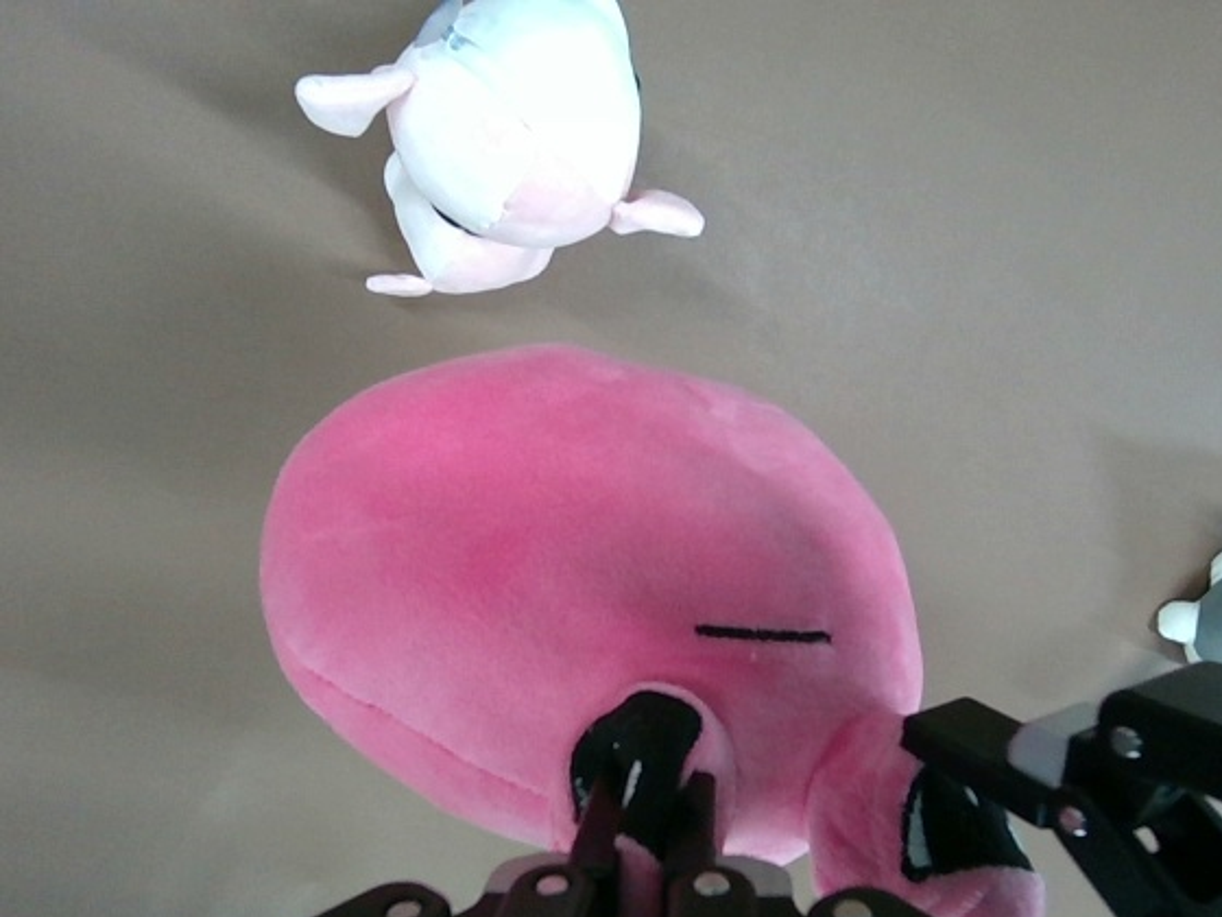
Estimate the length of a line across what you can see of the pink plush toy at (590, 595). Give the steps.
Real span: about 18.0 cm
Edges: (308, 435), (1011, 836)
Span in the image = sqrt((1011 - 308)^2 + (836 - 435)^2) = 809 px
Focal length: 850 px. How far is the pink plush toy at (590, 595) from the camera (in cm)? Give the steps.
Distance = focal length * real span / span in the image = 850 * 18.0 / 809 = 18.9 cm
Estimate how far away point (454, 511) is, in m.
0.189
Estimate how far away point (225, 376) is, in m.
0.473
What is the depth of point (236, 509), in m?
0.503
